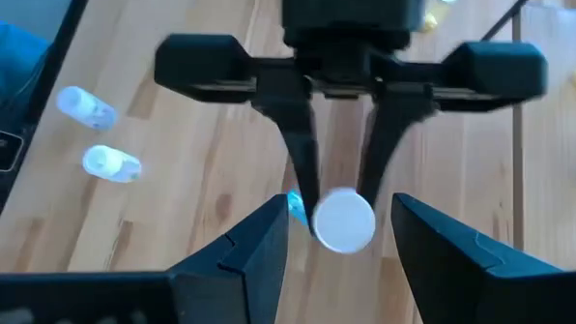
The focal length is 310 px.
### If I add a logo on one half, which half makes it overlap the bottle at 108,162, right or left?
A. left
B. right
A. left

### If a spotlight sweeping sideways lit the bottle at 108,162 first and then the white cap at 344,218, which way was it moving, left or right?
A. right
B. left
A. right

